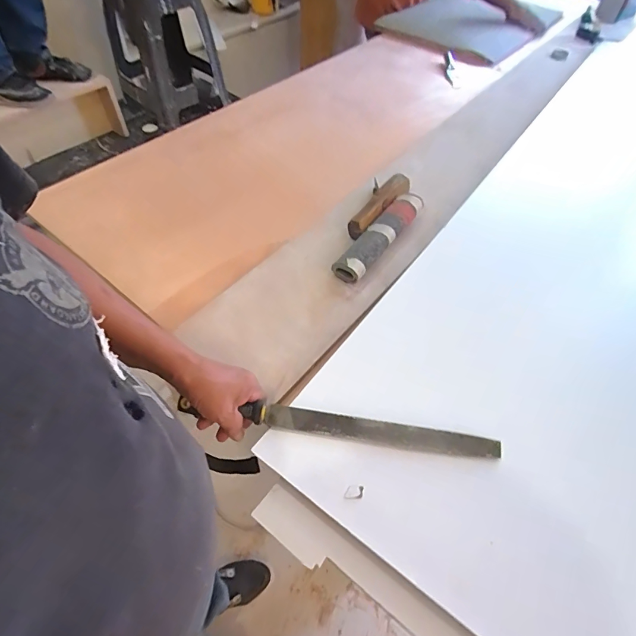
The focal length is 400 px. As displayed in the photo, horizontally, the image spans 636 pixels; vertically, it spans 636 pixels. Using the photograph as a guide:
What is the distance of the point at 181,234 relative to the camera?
104.1 cm

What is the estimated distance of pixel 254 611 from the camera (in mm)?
1062

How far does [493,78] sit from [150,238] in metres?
1.241

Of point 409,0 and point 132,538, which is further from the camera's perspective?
point 409,0

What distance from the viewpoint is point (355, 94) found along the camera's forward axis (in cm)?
116.7

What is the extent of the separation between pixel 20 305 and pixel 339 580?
46.17 inches

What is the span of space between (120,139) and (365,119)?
104.6 centimetres

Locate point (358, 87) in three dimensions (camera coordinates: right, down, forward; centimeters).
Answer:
(11.9, -68.3, 117.7)

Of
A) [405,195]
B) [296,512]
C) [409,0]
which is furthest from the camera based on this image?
[409,0]

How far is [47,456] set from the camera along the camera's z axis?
0.196m

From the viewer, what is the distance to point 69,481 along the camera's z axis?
0.207 m

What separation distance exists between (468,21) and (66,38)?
1706 millimetres

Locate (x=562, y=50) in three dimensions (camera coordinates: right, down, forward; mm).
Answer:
(852, -932, 1384)

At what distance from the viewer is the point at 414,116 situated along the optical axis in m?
1.189

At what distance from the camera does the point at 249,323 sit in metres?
0.656

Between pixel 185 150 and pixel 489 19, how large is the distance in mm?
1294

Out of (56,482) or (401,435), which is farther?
(401,435)

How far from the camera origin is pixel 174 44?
1853 mm

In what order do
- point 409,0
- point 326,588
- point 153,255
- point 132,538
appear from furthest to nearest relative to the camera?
point 409,0, point 326,588, point 153,255, point 132,538

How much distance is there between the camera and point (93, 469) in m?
0.223

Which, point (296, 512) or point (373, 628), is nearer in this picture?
point (296, 512)

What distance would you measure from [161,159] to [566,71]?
145.4 centimetres

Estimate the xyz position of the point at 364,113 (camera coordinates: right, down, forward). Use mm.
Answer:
(134, -594, 1153)
